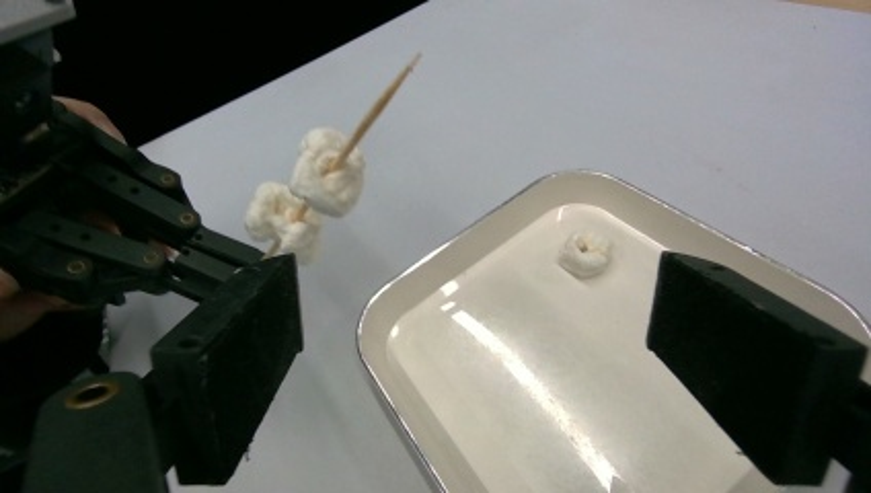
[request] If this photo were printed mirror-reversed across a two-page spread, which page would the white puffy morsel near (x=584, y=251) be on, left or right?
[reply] left
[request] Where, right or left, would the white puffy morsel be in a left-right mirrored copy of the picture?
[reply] left
